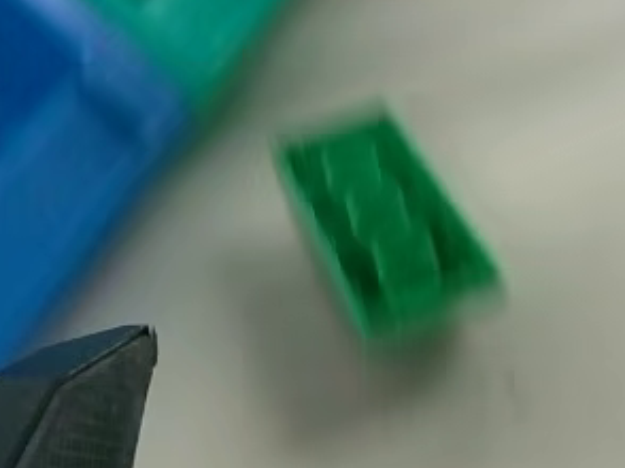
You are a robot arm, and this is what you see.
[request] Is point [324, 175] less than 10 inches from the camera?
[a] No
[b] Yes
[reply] [b]
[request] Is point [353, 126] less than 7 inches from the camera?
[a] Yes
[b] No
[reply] [b]
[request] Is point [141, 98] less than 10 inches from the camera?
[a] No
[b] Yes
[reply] [b]
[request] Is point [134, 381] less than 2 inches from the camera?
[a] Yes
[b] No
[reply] [b]
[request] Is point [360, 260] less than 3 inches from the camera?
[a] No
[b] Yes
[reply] [a]
